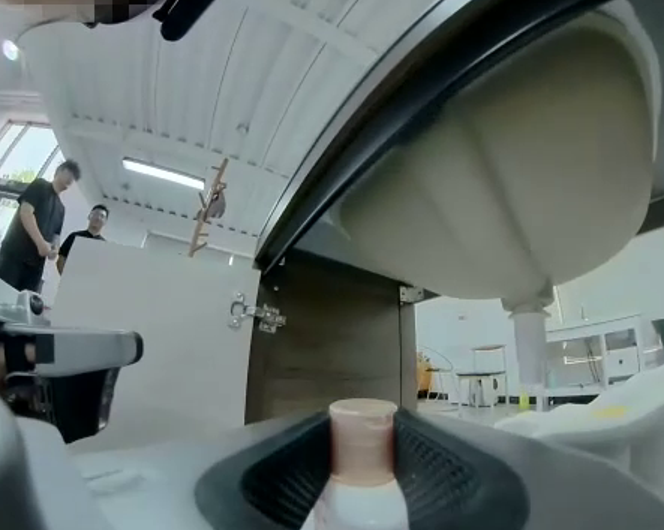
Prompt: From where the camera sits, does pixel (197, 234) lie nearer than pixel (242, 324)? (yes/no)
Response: No

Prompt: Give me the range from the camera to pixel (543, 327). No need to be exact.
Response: Roughly 192mm from the viewpoint.

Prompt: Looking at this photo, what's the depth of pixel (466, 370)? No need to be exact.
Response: Estimated at 2179mm.

